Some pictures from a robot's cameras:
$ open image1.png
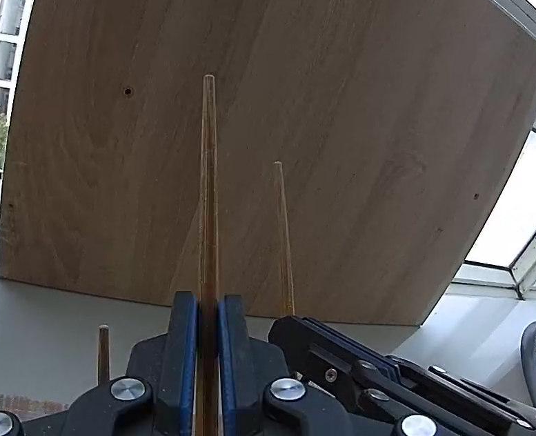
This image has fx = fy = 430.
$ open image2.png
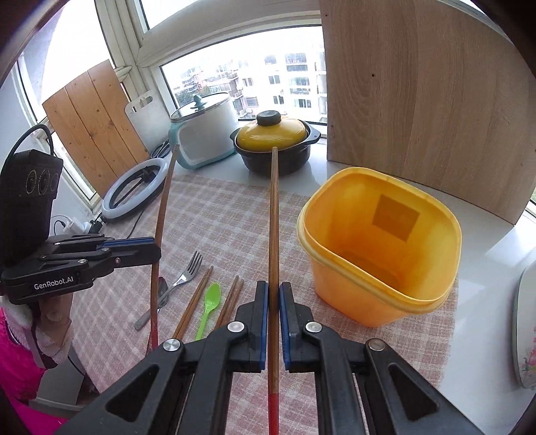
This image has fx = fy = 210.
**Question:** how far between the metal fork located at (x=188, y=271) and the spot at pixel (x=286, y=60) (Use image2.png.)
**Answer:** around 541 millimetres

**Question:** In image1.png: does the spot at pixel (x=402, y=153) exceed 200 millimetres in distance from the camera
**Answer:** yes

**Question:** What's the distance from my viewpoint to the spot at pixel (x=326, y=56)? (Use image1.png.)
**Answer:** around 340 millimetres

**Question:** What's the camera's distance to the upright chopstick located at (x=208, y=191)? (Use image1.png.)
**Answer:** around 143 millimetres

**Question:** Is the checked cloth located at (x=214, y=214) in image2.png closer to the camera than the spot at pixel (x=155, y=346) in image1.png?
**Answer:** no

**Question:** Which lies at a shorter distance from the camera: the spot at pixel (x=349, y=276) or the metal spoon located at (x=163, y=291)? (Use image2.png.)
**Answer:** the spot at pixel (x=349, y=276)

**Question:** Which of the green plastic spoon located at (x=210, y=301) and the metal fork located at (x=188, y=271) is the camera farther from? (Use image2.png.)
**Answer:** the metal fork

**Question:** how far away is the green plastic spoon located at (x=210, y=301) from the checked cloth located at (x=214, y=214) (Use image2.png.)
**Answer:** around 177 millimetres

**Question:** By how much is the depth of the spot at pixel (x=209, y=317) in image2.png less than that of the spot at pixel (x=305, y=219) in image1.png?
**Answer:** 149 millimetres

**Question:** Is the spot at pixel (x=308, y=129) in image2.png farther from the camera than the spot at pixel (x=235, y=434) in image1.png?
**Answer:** yes

